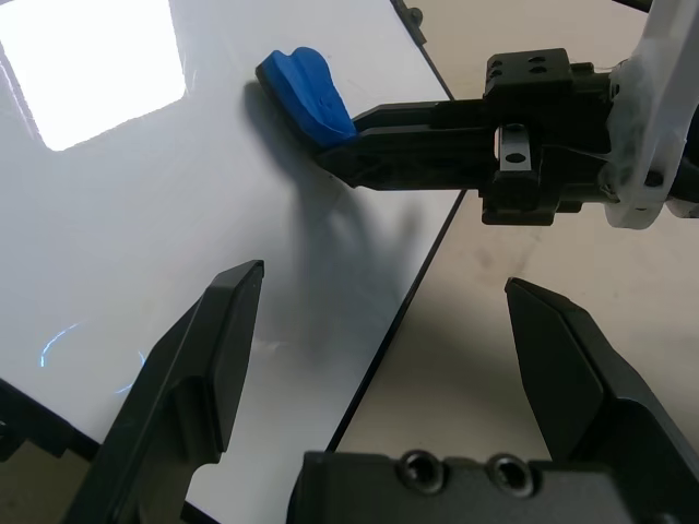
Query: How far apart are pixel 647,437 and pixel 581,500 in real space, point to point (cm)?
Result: 2.8 centimeters
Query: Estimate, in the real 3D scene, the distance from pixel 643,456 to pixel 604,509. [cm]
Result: 2.7 centimeters
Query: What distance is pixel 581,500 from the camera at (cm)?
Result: 5.6 centimeters
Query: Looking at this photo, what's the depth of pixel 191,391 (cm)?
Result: 7.7 centimeters
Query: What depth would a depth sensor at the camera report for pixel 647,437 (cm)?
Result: 7.4 centimeters
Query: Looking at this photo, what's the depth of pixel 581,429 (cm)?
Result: 8.4 centimeters
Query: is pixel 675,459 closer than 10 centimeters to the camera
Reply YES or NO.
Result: YES
